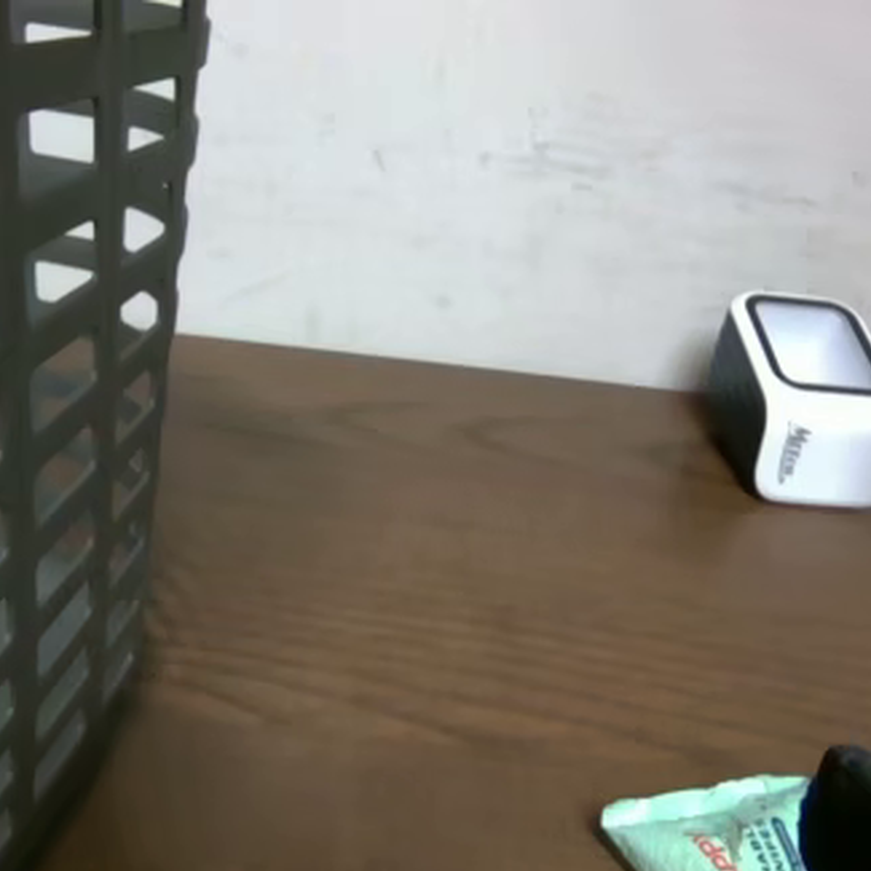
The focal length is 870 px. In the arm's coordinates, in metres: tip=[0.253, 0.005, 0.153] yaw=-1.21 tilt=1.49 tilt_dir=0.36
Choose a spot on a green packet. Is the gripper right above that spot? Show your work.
Green packet: at (708, 842)
Spot straight below the gripper: below the image
Error right in the image: about 0.120 m
Error up in the image: about 0.110 m
Image right, in the arm's axes = (cos(yaw), sin(yaw)) = (cos(-1.21), sin(-1.21)) = (0.353, -0.936)
Image up, in the arm's axes = (-sin(yaw), cos(yaw)) = (0.936, 0.353)
Move = error right * image right + error up * image up = 0.120 * (0.353, -0.936) + 0.110 * (0.936, 0.353) = (0.145, -0.073) m
Target = tip + move = (0.253, 0.005) + (0.145, -0.073) = (0.398, -0.068) m
Length of the move = sqrt(0.145^2 + (-0.073)^2) = 0.162 m
Lined up (within 0.02 m)? 0.162 >= 0.02, so no
